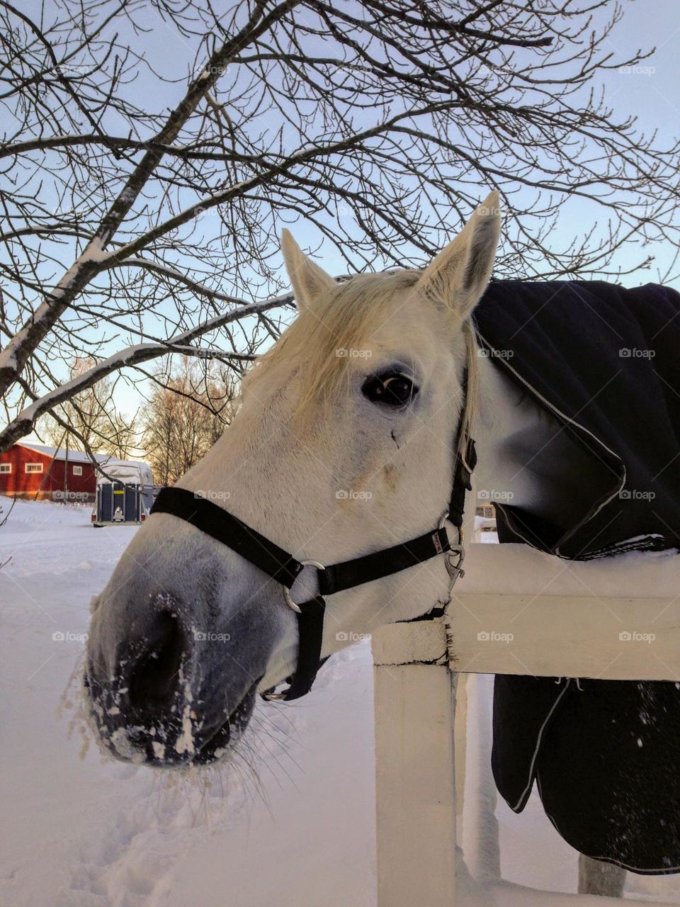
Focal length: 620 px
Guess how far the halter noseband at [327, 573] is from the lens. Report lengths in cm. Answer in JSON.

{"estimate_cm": 65.9}

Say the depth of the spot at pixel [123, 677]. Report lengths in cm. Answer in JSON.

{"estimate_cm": 57.4}

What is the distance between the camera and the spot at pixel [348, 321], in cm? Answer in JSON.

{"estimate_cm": 73.0}

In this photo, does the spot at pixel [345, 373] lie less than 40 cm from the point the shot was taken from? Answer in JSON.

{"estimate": false}

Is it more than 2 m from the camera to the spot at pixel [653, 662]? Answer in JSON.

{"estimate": false}

